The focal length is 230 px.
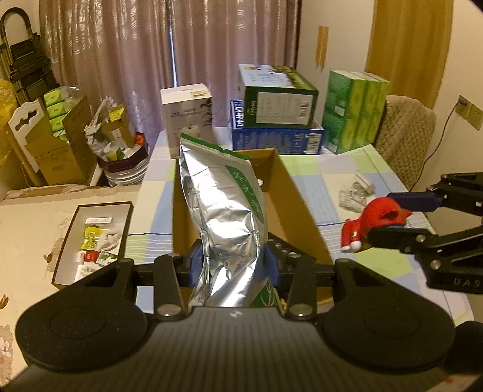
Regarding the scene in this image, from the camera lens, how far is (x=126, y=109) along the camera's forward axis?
1.04 m

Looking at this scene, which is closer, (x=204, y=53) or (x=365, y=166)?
(x=365, y=166)

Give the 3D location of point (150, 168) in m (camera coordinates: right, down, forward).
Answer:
(-0.248, -0.065, 0.624)

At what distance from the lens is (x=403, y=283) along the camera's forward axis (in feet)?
1.19

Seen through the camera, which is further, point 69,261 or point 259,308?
point 69,261

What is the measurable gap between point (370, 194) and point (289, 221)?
311mm

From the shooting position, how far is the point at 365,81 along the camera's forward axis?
54.4 cm

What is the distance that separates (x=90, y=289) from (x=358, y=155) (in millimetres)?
822

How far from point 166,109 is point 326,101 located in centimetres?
48.8

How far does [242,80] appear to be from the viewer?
0.60 m

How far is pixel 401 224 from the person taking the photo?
14.4 centimetres

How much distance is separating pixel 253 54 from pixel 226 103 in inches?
16.68

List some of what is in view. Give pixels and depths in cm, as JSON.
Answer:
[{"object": "silver foil pouch", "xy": [225, 217], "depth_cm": 14.9}, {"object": "checked tabletop", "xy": [346, 178], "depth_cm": 61.3}, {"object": "cardboard box", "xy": [297, 211], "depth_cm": 38.9}, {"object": "dark tray", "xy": [65, 250], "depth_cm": 59.5}]

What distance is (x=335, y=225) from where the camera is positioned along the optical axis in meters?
0.49

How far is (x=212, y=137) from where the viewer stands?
2.148ft

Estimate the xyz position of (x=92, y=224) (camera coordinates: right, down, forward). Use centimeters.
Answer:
(-57.0, 13.4, 76.1)

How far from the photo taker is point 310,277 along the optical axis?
3.16 inches

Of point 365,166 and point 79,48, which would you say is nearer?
point 365,166
